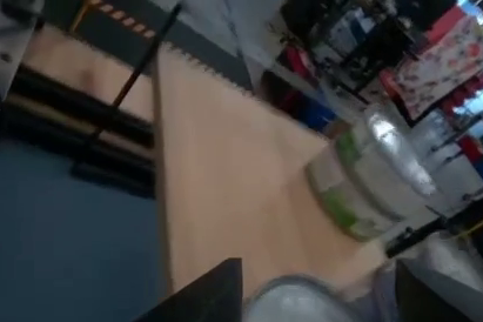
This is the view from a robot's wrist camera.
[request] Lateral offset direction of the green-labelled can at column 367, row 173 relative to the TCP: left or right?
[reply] Right!
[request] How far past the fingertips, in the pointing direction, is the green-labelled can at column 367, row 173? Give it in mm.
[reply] 160 millimeters forward.
